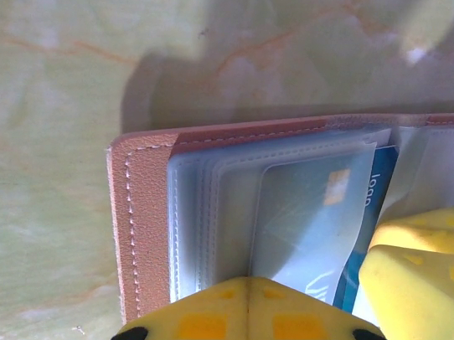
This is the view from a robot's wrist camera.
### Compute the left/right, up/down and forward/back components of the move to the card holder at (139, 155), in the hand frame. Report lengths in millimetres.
23 left, 41 up, 6 back

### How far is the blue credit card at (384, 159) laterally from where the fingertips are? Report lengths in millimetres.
42 right

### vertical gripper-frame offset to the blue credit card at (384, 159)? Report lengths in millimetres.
26 up

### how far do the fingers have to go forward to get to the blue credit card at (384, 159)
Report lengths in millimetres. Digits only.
24

